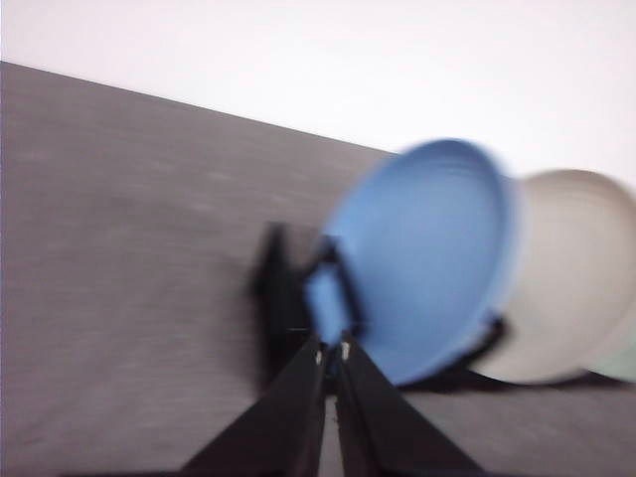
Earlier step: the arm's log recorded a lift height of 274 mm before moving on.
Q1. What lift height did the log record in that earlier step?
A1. 274 mm

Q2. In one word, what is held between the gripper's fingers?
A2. Nothing

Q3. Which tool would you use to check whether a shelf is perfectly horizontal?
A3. A spirit level

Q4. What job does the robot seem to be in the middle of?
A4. Handling dishes at a rack

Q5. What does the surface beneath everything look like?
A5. Dark grey and mottled

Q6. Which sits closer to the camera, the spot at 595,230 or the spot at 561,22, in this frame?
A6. spot at 595,230

